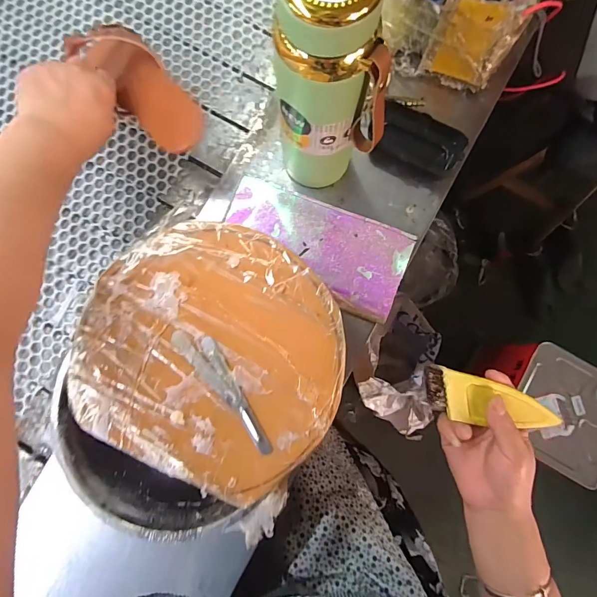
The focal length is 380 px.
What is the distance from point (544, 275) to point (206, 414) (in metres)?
1.19

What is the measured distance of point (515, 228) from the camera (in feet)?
3.74

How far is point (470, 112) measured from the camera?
47.0 cm

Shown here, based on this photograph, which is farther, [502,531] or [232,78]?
[232,78]

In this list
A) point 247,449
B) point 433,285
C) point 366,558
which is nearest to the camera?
point 247,449

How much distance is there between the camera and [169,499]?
1.232 feet

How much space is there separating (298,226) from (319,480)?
0.36 metres

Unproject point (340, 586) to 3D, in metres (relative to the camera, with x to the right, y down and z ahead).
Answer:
(0.052, 0.357, 0.477)

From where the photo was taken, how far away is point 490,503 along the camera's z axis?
1.202ft

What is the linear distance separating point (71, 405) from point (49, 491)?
0.15 meters

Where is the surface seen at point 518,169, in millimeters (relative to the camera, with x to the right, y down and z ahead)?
(579, -339, 1013)

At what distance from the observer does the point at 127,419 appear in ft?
1.16

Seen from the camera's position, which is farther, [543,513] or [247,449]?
[543,513]

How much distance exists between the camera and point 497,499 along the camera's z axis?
36.1cm

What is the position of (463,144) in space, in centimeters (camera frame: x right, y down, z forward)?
(18.8, -17.5, 43.7)

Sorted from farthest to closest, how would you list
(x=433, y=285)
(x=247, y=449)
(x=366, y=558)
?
1. (x=433, y=285)
2. (x=366, y=558)
3. (x=247, y=449)

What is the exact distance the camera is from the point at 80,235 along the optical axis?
0.48m

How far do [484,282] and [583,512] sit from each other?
2.411ft

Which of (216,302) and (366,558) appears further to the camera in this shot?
(366,558)

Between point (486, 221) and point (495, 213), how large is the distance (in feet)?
0.11

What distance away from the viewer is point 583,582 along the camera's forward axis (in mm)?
1110

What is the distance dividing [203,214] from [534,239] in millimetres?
1073

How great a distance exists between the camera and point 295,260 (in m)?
0.36
